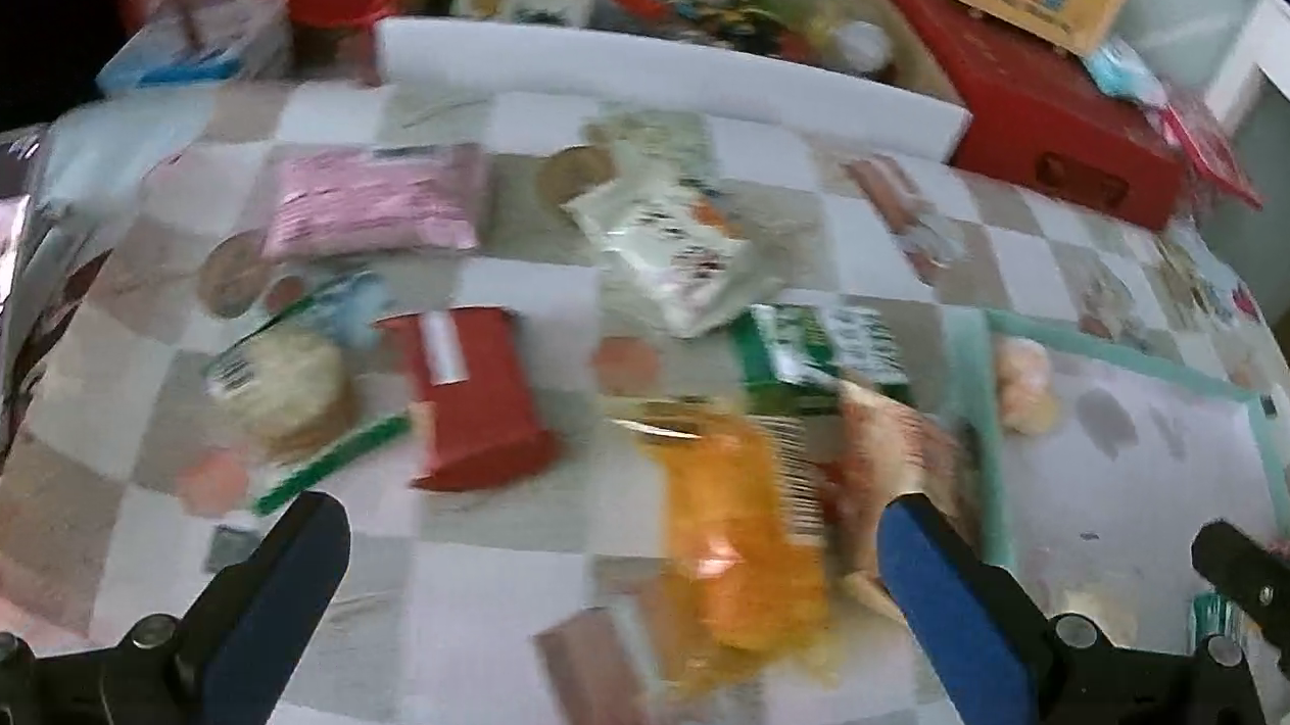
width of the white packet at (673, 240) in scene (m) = 0.060
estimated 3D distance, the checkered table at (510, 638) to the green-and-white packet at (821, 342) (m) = 0.168
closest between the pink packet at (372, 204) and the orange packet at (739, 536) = orange packet
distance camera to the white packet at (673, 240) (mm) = 281
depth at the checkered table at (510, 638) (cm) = 18.9
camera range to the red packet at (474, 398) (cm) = 21.5
